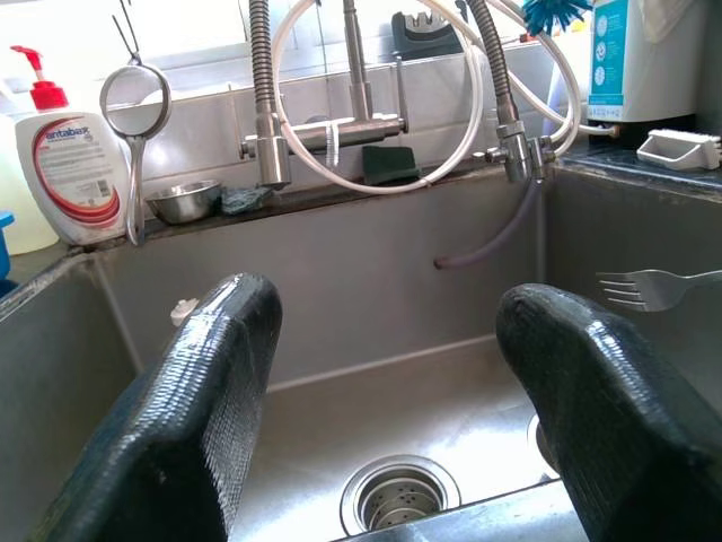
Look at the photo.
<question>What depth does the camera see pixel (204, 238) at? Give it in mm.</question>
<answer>approximately 492 mm</answer>
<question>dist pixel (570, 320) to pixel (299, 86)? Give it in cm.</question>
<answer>approximately 50.2 cm</answer>
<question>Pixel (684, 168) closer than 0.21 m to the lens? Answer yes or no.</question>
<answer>no</answer>
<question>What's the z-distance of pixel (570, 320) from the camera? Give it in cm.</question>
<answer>approximately 7.6 cm</answer>
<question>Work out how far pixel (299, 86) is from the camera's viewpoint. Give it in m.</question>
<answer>approximately 0.516 m</answer>
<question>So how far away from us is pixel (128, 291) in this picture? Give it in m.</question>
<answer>approximately 0.493 m</answer>
